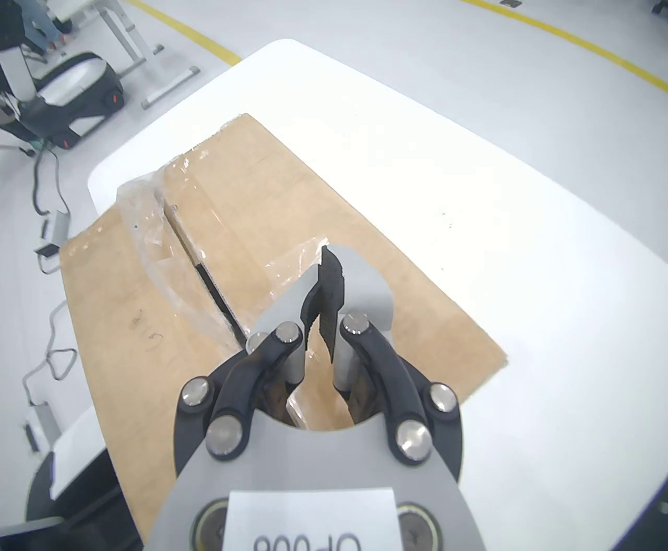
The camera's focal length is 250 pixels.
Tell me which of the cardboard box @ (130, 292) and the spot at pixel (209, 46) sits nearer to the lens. Going with the cardboard box @ (130, 292).
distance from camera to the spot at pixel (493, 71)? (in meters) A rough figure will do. Estimated at 1.25 meters.
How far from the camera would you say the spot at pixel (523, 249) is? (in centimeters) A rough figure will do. Somewhere near 31 centimeters.
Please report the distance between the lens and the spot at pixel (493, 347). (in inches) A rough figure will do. Roughly 5 inches.
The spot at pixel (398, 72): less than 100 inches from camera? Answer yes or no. yes
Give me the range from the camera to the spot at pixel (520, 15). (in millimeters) Around 1390 millimeters.
